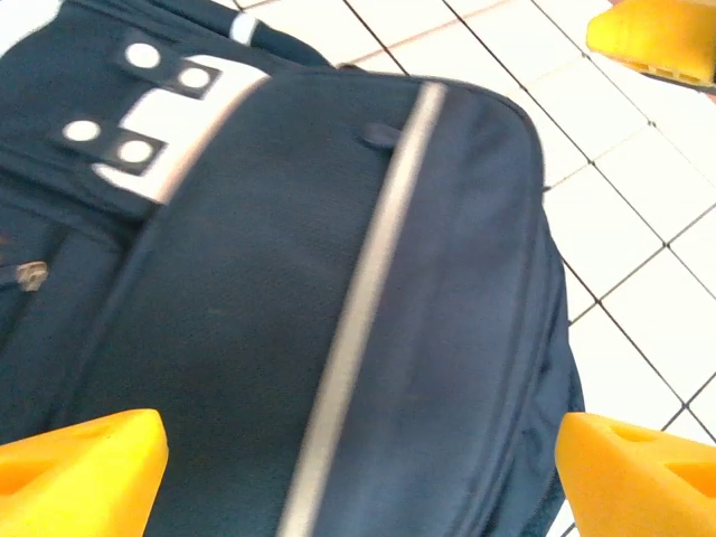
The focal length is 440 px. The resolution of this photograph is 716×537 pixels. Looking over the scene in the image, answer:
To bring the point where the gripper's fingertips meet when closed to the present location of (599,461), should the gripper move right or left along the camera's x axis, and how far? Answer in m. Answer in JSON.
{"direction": "right", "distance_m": 0.042}

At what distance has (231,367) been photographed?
0.168 meters

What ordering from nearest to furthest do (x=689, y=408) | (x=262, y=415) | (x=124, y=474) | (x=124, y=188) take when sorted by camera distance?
(x=124, y=474) → (x=262, y=415) → (x=124, y=188) → (x=689, y=408)

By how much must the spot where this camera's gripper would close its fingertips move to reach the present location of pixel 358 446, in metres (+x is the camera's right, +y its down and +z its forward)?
(0.000, 0.028, 0.063)

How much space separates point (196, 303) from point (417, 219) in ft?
0.318

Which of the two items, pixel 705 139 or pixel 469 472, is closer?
pixel 469 472

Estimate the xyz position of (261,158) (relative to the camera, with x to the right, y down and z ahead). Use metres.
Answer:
(-0.044, -0.052, 0.205)

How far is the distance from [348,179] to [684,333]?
1.104 feet

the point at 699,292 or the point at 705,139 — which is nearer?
the point at 699,292

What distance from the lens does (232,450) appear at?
15.7cm

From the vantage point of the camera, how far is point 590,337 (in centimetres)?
34.9

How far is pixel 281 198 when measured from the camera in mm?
195

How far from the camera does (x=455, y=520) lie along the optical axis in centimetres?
16.1

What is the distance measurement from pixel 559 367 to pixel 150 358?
216mm

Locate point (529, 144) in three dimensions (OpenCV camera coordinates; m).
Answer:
(0.080, -0.058, 0.203)

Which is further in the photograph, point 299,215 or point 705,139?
point 705,139

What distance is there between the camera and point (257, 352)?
0.170m

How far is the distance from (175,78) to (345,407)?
0.214 m

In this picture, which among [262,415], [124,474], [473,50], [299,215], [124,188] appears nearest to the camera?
[124,474]

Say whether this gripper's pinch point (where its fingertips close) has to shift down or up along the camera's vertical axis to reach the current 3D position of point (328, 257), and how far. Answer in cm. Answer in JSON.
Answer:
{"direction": "up", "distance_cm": 4.0}

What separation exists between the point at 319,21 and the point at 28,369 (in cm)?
38.2

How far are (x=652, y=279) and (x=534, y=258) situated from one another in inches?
10.50

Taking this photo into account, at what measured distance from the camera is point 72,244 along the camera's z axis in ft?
0.706

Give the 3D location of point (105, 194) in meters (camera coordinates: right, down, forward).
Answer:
(-0.126, -0.039, 0.222)

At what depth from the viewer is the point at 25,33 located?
0.882 feet

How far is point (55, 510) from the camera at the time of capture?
0.062 m

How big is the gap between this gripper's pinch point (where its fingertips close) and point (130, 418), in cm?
4.6
